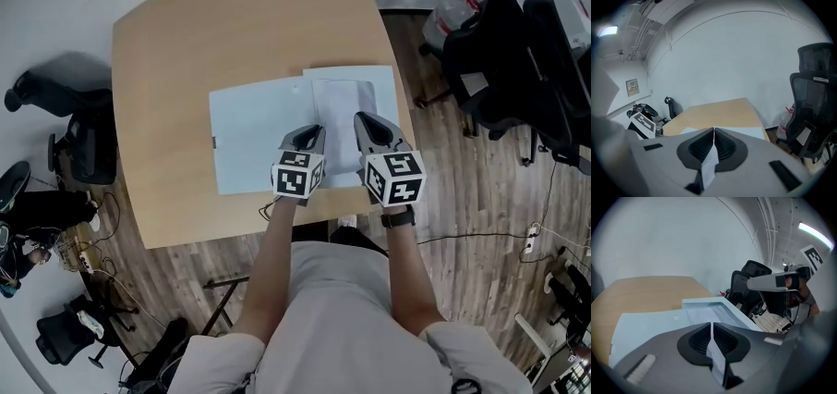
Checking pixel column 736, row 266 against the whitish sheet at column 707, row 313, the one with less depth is the whitish sheet at column 707, row 313.
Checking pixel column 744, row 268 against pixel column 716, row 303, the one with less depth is pixel column 716, row 303.
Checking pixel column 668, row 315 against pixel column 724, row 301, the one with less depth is pixel column 668, row 315.
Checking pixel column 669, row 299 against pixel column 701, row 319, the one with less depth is pixel column 701, row 319.
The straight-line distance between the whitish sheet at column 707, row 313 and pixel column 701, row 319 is forty-seven millimetres.
